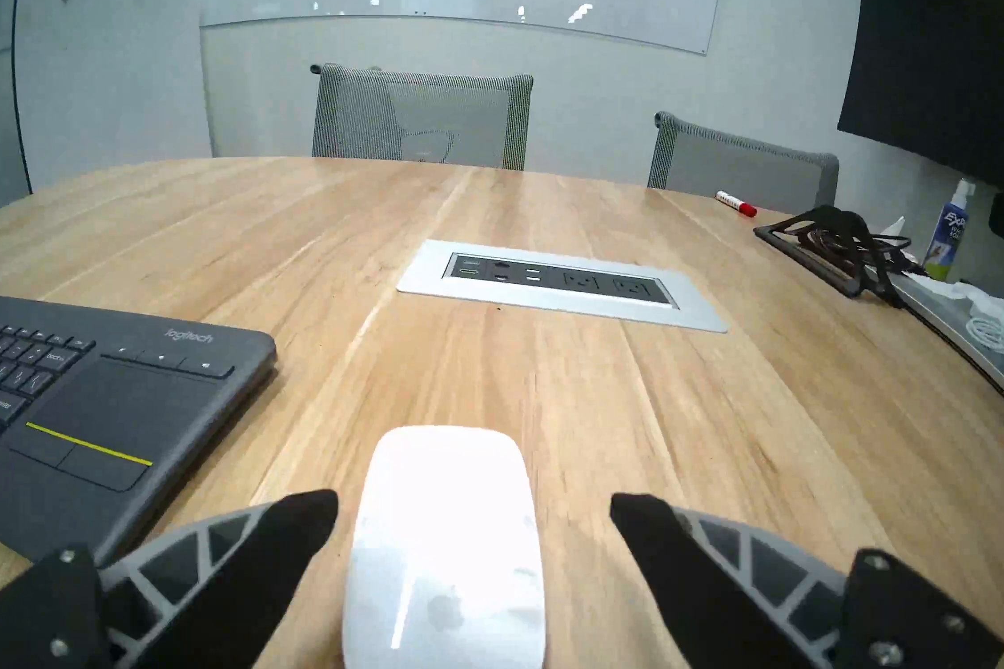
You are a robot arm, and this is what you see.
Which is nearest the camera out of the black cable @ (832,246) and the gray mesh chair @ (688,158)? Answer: black cable
